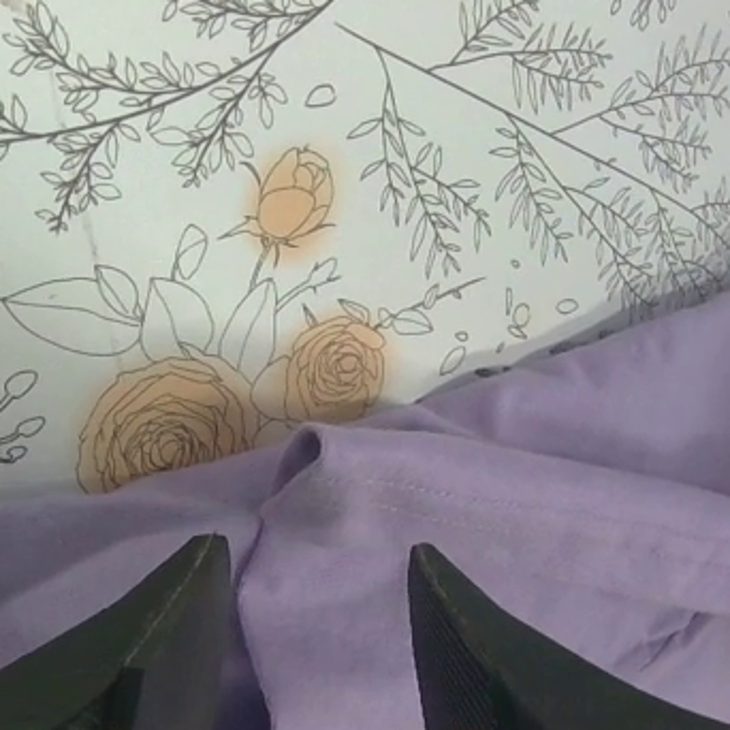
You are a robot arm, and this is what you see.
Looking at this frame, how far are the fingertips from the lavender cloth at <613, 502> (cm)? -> I estimate 8.9 cm.
